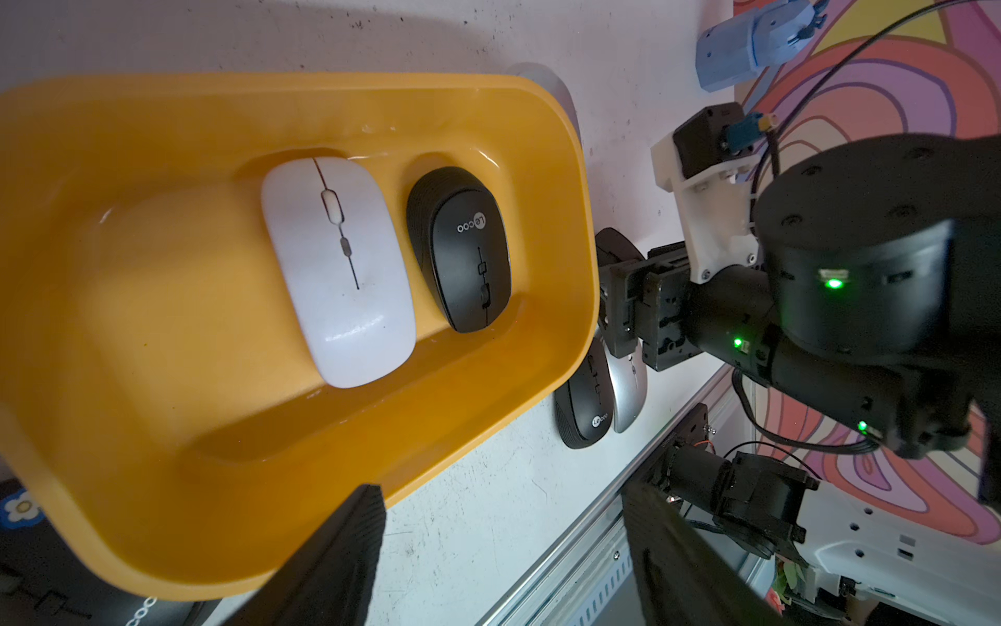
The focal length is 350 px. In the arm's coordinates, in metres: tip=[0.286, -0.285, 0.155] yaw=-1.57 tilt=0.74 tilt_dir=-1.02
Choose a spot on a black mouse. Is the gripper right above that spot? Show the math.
Black mouse: pixel (453, 214)
Spot straight below the gripper: (363, 387)
Gap right in the image ≈ 0.049 m
Gap up in the image ≈ 0.089 m
Image right, in the arm's axes = (cos(yaw), sin(yaw)) = (cos(-1.57), sin(-1.57)) = (0.001, -1.000)
Image up, in the arm's axes = (-sin(yaw), cos(yaw)) = (1.000, 0.001)
Move = gap right × image right + gap up × image up = 0.049 × (0.001, -1.000) + 0.089 × (1.000, 0.001) = (0.089, -0.049) m
Target = tip + move = (0.286, -0.285) + (0.089, -0.049) = (0.375, -0.334) m
Length of the move = √(0.089² + (-0.049)²) = 0.102 m
Lined up (within 0.02 m)? 0.102 ≥ 0.02, so no
